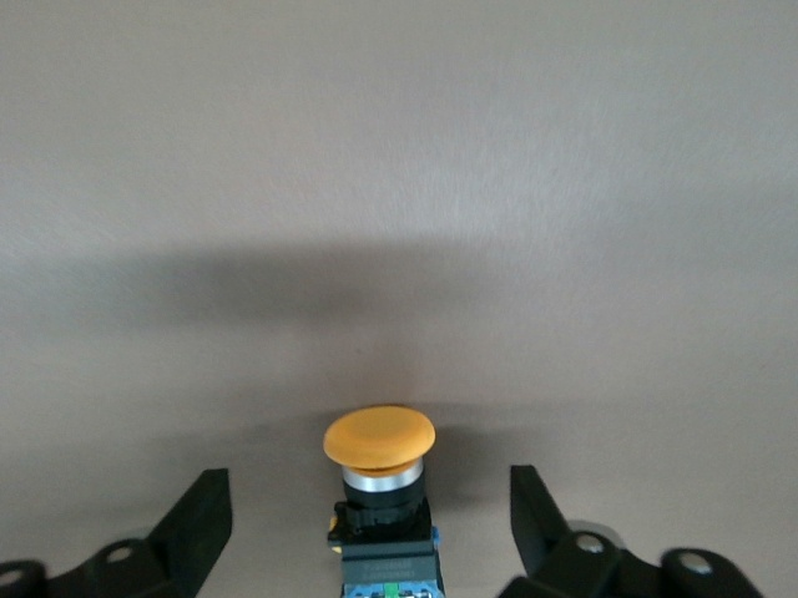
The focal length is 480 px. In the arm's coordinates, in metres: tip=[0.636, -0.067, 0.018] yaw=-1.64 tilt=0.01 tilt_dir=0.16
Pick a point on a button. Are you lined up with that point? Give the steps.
Button: pixel (378, 440)
Going straight down, the gripper lands at: (370, 476)
Offset right in the image ~ 0.002 m
Offset up in the image ~ 0.011 m
Image right, in the arm's axes = (cos(yaw), sin(yaw)) = (cos(-1.64), sin(-1.64)) = (-0.069, -0.998)
Image up, in the arm's axes = (-sin(yaw), cos(yaw)) = (0.998, -0.069)
Move = offset right * image right + offset up * image up = 0.002 * (-0.069, -0.998) + 0.011 * (0.998, -0.069) = (0.011, -0.003) m
Goal = tip + move = (0.636, -0.067) + (0.011, -0.003) = (0.647, -0.070) m
Distance to move = sqrt(0.011**2 + (-0.003)**2) = 0.011 m
Lined up (within 0.02 m)? 0.011 < 0.02, so yes
